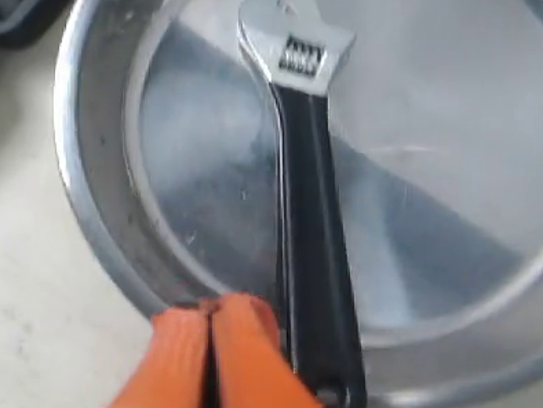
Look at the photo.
How far away does point (436, 343) sit from the point where this was shot?
a) 8.0 centimeters b) 14.5 centimeters c) 48.7 centimeters d) 26.6 centimeters
d)
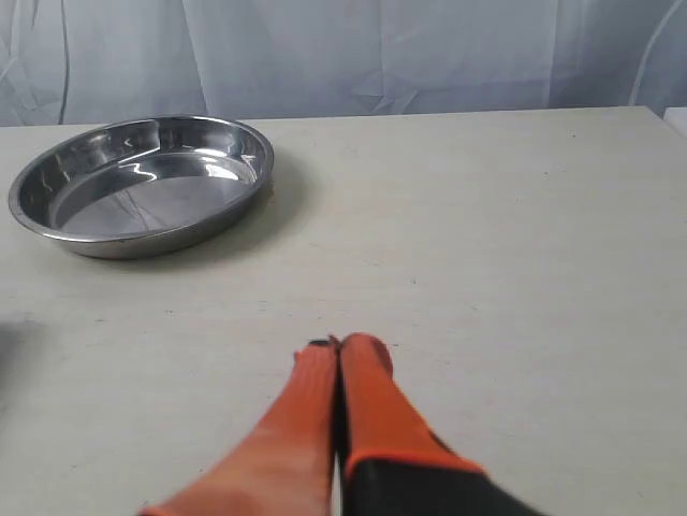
How far away does point (644, 303) sit from the point where this was shot?
a) 38.1 centimeters b) 6.9 centimeters c) 21.6 centimeters d) 12.2 centimeters
a)
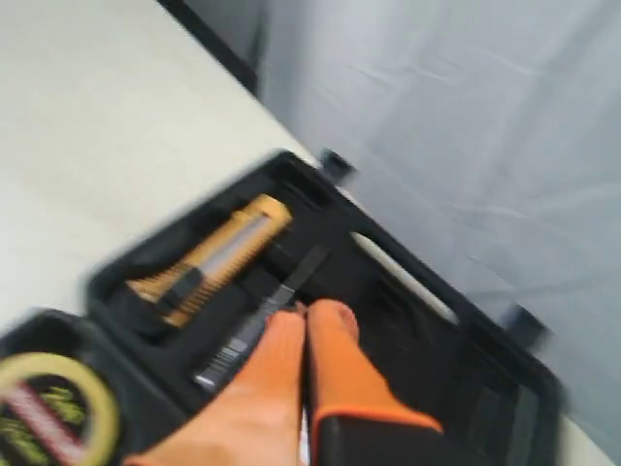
How far away does point (50, 161) sit from the point where this was shot?
a) 15.5 centimeters b) 139.4 centimeters c) 67.0 centimeters d) 32.2 centimeters
d)
